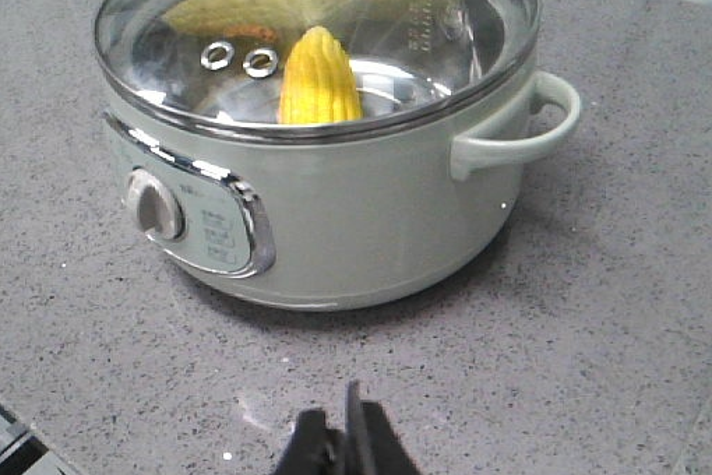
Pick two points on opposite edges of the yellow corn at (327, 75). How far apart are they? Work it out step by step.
Real span: about 4.4 cm
Edges: (284, 75), (355, 75)
Span in pixels = 355 - 284 = 71 px
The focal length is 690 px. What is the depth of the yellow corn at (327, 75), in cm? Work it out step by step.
Distance = focal length * real span / span in pixels = 690 * 4.4 / 71 = 42.8 cm
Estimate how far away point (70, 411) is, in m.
0.37
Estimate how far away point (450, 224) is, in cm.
35.4
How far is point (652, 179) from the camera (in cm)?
47.2
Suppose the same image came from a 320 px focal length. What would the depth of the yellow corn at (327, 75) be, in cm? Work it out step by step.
Distance = focal length * real span / span in pixels = 320 * 4.4 / 71 = 19.8 cm
